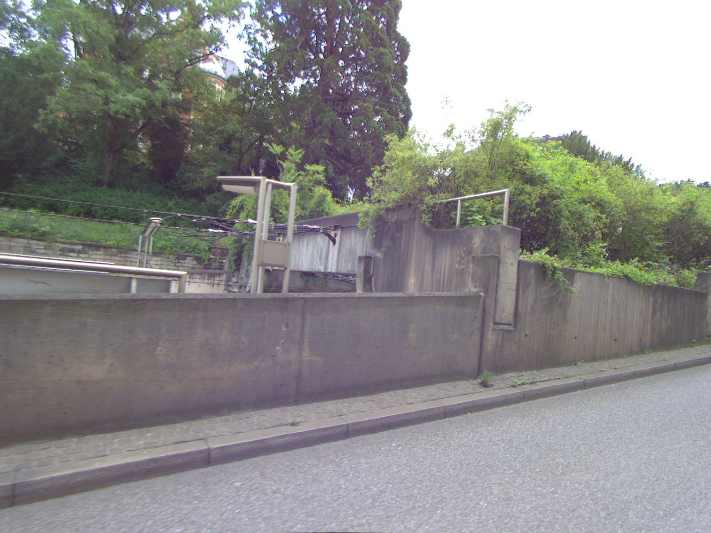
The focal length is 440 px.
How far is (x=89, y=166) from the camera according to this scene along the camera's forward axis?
26939 mm

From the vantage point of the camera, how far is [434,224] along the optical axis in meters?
7.17

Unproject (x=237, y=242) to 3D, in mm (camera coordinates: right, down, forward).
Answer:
(-3898, -748, 14254)

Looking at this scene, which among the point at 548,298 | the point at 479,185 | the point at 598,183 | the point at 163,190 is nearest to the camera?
the point at 548,298

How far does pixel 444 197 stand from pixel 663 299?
4.74m

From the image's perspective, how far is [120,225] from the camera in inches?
879

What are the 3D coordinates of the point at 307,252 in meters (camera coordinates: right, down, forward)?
(-1.15, -0.31, 10.37)

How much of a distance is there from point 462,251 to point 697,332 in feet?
20.4

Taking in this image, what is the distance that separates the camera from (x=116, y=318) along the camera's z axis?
3.38 meters

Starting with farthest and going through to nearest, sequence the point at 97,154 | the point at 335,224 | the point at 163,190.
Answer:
the point at 163,190 → the point at 97,154 → the point at 335,224

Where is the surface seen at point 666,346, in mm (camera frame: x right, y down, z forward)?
(5746, 1425, 8304)

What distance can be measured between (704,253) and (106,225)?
886 inches

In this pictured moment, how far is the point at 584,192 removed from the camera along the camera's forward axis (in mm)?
8520

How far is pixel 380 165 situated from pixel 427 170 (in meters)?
0.80

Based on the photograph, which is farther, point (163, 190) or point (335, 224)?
point (163, 190)

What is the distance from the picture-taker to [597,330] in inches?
279

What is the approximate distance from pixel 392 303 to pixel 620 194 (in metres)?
6.93

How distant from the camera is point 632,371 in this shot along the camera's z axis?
22.0ft

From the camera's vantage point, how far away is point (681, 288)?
8.56 metres

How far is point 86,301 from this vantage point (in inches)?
129

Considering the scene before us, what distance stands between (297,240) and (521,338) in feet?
20.9

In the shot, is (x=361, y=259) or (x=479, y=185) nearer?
(x=479, y=185)
